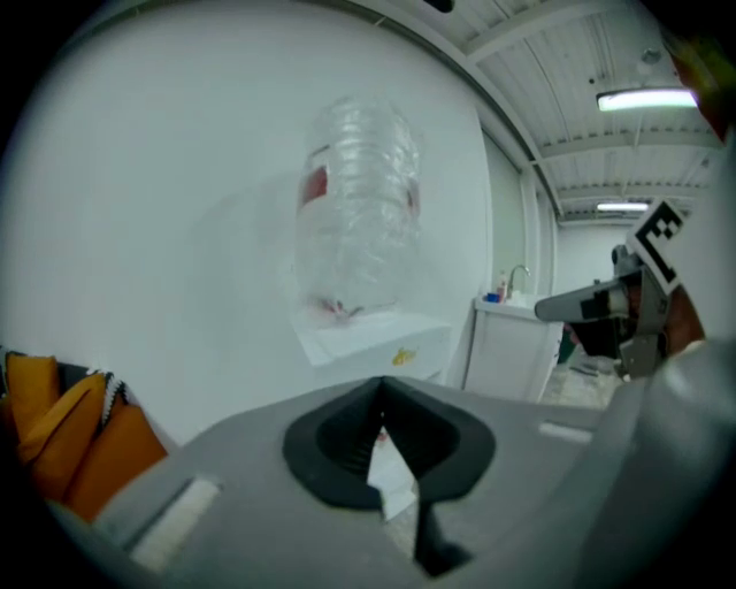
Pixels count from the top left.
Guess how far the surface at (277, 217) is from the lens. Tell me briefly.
The camera is separated from the surface at (277, 217) by 16.8in.
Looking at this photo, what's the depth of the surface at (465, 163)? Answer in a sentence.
The camera sees the surface at (465, 163) at a depth of 35.3in.
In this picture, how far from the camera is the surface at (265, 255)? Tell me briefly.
Measured from the camera, the surface at (265, 255) is 16.7in away.
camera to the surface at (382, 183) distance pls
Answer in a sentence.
As far as I can tell, the surface at (382, 183) is 12.2in from the camera.
